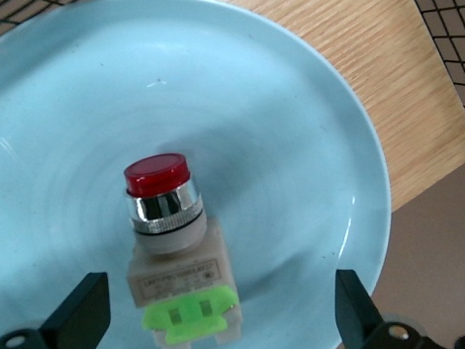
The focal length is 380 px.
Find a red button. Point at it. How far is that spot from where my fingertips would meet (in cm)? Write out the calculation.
Where the fingertips would meet: at (224, 279), depth ≈ 16.4 cm
Red button: at (153, 175), depth ≈ 13.5 cm
Forward = object depth − fingertip depth = 13.5 − 16.4 = -2.9 cm
Right of the fingertips ≈ -2.3 cm
Down from the fingertips ≈ -4.8 cm
Total distance = √(forward² + right² + down²) = √((-2.9)² + (-2.3)² + (-4.8)²) = 6.1 cm
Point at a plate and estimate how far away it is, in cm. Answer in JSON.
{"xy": [99, 85], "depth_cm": 14.7}
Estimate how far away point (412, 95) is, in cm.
17.5
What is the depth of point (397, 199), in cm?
18.5
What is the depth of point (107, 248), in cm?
16.4
